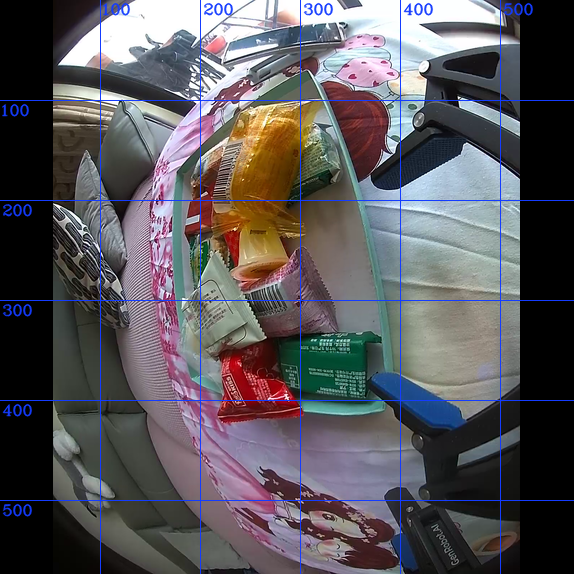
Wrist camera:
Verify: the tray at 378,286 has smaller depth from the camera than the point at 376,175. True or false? False
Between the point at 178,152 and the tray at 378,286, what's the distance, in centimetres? 42.1 cm
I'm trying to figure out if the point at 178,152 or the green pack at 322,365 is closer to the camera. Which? The green pack at 322,365
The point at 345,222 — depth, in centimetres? 15.6 cm
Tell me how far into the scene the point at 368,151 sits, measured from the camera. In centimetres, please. 14.5 cm
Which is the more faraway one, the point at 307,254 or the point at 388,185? The point at 307,254
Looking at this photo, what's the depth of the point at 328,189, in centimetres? 16.2 cm
